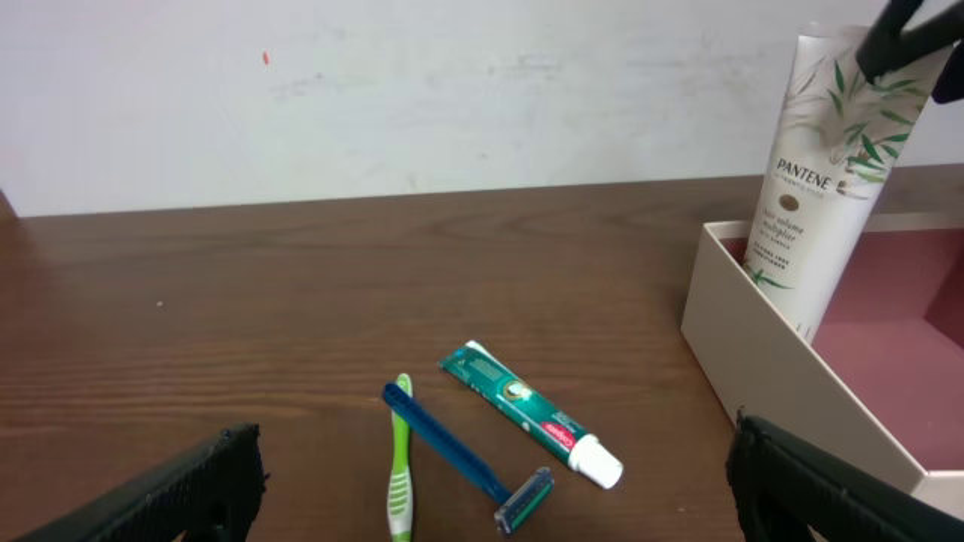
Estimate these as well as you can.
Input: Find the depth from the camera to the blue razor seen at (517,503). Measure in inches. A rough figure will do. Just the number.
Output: 10
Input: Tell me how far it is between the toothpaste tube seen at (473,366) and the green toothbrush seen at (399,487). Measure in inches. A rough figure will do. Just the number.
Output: 4
